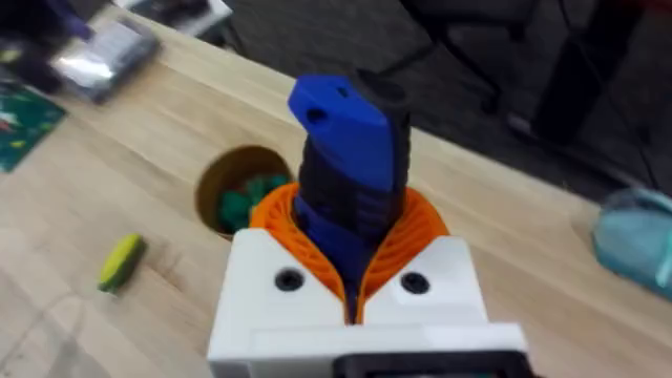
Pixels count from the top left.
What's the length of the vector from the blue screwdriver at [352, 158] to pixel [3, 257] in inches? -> 30.6 inches
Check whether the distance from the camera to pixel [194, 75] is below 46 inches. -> Yes
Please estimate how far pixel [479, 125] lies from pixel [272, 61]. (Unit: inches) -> 39.0 inches
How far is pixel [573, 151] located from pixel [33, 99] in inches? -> 59.5 inches
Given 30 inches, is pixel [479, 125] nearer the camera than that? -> No
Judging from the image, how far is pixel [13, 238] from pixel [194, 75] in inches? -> 17.6 inches
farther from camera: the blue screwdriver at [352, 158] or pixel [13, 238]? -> Pixel [13, 238]
